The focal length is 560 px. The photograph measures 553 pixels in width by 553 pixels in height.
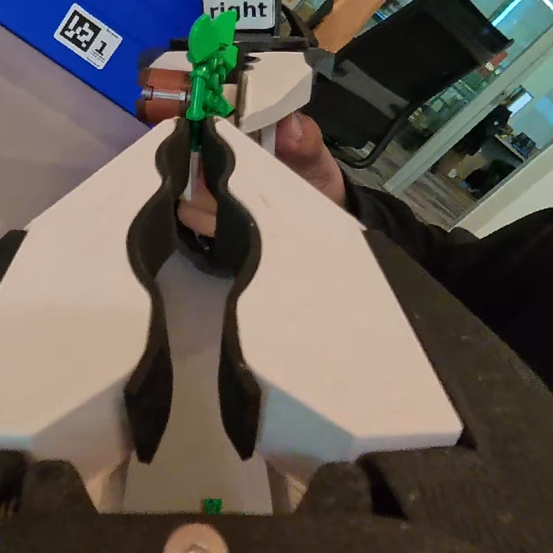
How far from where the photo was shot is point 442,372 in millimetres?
78

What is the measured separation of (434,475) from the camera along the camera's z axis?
0.224 ft

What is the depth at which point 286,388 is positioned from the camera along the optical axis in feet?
0.242

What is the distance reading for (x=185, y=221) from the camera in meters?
0.303

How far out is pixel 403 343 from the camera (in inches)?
3.20

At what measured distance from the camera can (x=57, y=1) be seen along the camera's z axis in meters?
0.334

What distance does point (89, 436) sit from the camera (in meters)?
0.068

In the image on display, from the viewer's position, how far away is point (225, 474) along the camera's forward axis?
0.799 feet
